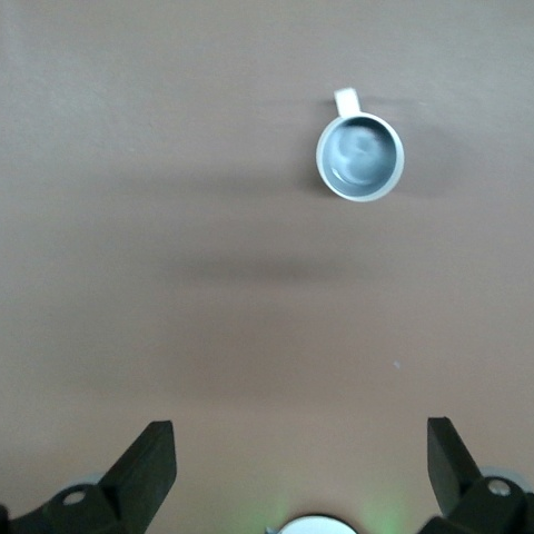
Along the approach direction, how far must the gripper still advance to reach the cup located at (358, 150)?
~35.2 centimetres
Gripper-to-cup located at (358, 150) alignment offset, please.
4.6 centimetres to the right / 15.6 centimetres up
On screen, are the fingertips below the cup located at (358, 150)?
yes
